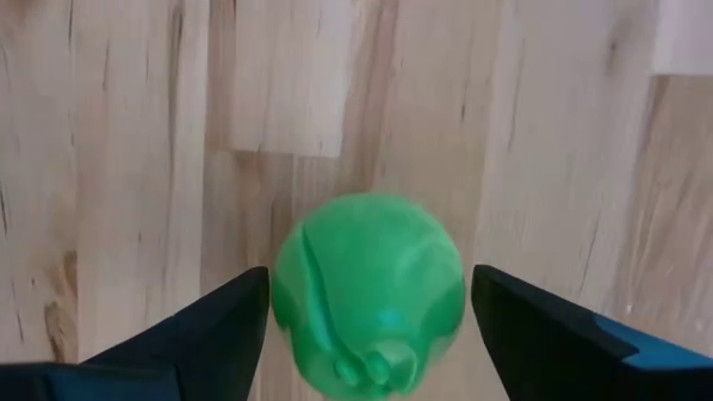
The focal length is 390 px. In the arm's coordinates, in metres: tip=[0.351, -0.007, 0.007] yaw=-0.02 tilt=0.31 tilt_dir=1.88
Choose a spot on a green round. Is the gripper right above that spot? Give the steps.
Green round: at (370, 296)
Where the gripper would land: (375, 281)
Error right in the picture ≈ 0.000 m
Error up in the picture ≈ 0.006 m, ignoring height (the point only appears below the landing spot because of the viewpoint)
Picture right, in the arm's axes = (cos(yaw), sin(yaw)) = (cos(-0.02), sin(-0.02)) = (1.000, -0.020)
Picture up, in the arm's axes = (-sin(yaw), cos(yaw)) = (0.020, 1.000)
Move = error right × picture right + error up × picture up = 0.000 × (1.000, -0.020) + 0.006 × (0.020, 1.000) = (0.000, 0.006) m
Goal = tip + move = (0.351, -0.007) + (0.000, 0.006) = (0.351, -0.001) m
Length of the move = √(0.000² + 0.006²) = 0.006 m
Lined up (within 0.02 m)? 0.006 < 0.02, so yes
